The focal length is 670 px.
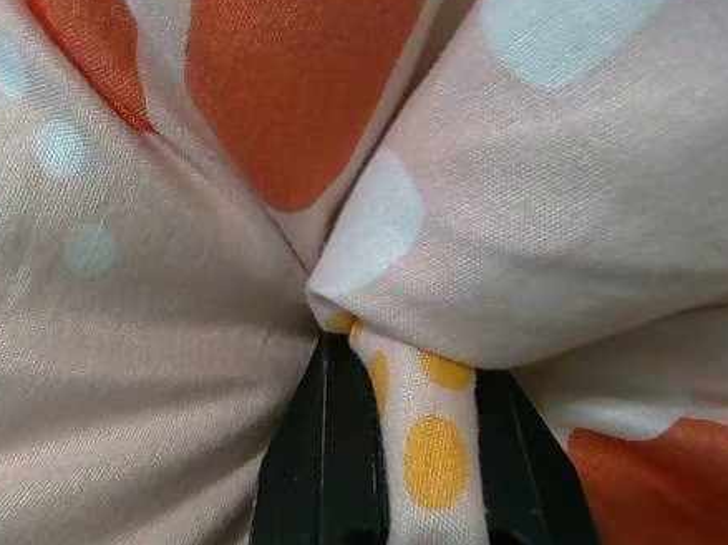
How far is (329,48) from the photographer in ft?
0.215

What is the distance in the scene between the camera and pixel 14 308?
0.074 meters

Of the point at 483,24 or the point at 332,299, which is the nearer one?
the point at 483,24

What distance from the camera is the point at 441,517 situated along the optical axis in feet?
0.222

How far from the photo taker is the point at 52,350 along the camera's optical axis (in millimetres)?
76

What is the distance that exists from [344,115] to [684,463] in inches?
2.56

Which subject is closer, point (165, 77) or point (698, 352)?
point (165, 77)

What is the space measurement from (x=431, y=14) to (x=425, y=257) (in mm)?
24

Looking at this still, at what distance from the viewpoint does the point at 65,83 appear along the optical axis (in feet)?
0.236

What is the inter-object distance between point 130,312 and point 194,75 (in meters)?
0.030

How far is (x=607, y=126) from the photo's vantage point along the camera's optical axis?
56mm

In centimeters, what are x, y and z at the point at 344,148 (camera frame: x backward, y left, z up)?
(-7.5, 0.2, 1.4)

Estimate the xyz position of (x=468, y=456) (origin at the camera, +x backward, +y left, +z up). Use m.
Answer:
(-0.072, -0.011, -0.019)

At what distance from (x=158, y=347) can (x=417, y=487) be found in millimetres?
36

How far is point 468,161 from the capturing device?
0.207 ft

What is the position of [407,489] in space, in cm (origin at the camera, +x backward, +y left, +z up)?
(-6.9, -0.4, -2.2)

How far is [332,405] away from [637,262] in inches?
1.40

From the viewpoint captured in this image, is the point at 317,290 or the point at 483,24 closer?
the point at 483,24

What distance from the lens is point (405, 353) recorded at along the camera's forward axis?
0.079 metres

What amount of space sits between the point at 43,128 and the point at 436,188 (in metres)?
0.044

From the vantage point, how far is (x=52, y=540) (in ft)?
0.237
